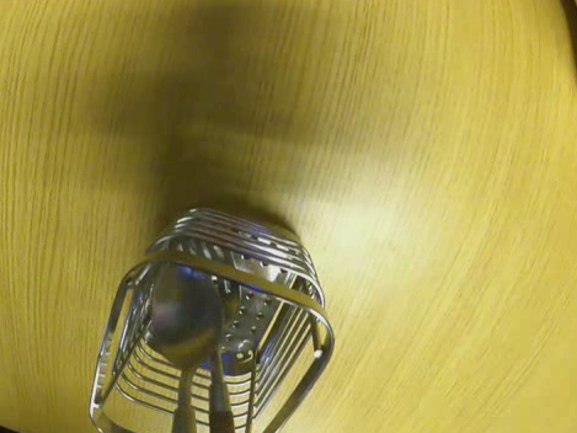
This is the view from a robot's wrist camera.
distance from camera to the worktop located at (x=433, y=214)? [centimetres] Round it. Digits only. 21
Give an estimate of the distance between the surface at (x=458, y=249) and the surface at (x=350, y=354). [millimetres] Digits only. 102
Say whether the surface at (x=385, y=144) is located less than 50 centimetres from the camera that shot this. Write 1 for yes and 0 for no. 1
